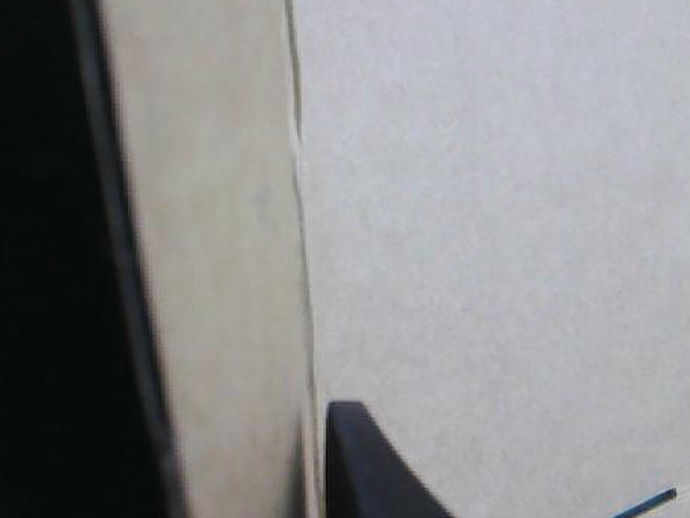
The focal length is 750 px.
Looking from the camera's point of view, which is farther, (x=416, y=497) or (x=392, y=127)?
(x=392, y=127)

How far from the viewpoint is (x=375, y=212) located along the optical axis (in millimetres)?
156

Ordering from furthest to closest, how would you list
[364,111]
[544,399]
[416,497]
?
[544,399] > [364,111] > [416,497]

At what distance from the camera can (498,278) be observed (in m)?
0.181

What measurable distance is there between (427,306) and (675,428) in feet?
0.372

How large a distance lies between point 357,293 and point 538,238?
0.054 m

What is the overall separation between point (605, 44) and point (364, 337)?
3.61 inches

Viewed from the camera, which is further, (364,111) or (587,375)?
(587,375)

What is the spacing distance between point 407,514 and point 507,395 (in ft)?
0.367

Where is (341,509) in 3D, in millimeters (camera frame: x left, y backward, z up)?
(0, -95, -32)

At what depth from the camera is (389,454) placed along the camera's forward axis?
0.320 ft

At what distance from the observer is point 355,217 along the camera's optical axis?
154mm

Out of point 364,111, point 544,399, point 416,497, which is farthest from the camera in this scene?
point 544,399

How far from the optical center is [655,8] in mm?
190

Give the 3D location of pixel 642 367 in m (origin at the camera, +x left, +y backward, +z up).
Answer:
(-0.083, -0.221, -0.031)

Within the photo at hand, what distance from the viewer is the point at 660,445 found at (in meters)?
0.235

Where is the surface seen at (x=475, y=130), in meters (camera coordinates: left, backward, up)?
(-0.028, -0.168, 0.028)

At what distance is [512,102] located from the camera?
172mm

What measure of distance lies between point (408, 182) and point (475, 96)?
0.081 ft

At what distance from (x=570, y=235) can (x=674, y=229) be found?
42 millimetres

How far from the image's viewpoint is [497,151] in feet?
0.567

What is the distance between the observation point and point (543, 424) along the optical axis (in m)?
0.200

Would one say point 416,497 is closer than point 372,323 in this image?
Yes
